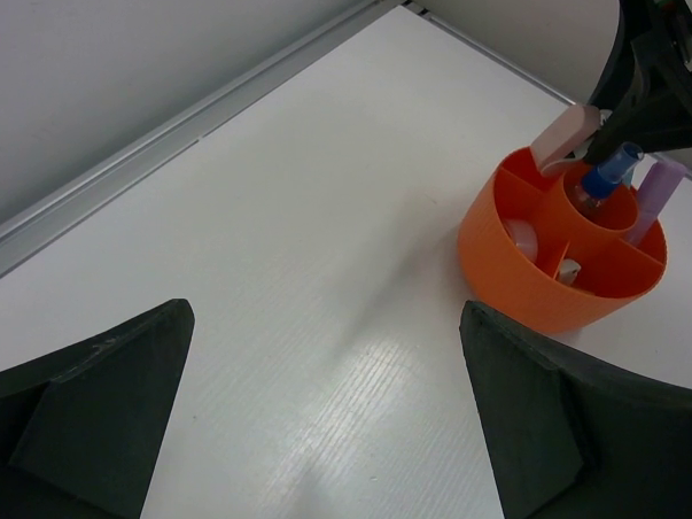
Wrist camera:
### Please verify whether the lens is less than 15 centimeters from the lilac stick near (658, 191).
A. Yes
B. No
B

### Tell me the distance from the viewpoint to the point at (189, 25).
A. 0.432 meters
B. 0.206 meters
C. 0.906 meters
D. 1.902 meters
A

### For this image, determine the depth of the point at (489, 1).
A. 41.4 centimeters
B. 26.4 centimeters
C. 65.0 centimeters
C

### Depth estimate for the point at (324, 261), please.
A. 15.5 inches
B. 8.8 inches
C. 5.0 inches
A

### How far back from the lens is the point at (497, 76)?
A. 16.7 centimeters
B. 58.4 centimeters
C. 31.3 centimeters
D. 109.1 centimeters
B

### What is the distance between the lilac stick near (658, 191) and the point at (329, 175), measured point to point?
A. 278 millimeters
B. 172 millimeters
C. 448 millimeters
A

